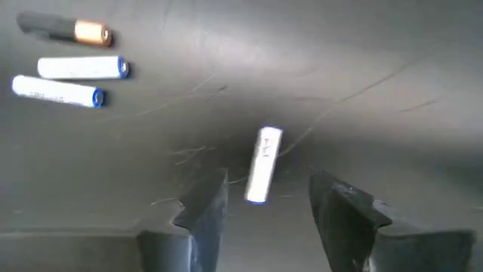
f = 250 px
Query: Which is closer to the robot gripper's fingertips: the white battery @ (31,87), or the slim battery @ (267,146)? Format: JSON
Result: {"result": "slim battery"}
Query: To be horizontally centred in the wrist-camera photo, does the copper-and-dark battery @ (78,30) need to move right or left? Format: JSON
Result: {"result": "right"}
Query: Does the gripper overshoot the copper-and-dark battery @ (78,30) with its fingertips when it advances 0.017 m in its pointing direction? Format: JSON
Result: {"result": false}
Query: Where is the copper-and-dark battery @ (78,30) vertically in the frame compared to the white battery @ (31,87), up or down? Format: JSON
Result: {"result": "up"}
